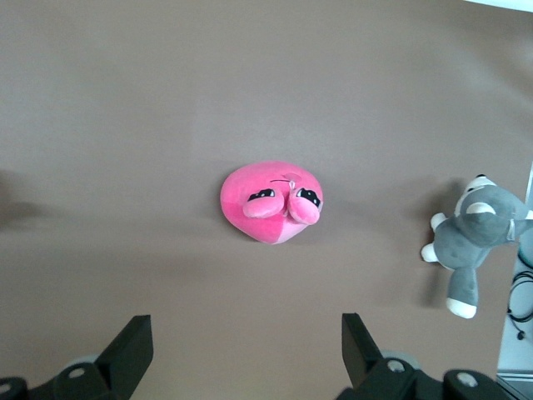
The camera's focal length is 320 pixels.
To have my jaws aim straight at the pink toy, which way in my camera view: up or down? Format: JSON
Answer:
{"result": "up"}
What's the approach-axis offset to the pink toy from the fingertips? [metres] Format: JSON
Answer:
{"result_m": 0.314}
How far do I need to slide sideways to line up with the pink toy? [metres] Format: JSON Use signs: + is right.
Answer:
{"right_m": 0.018}
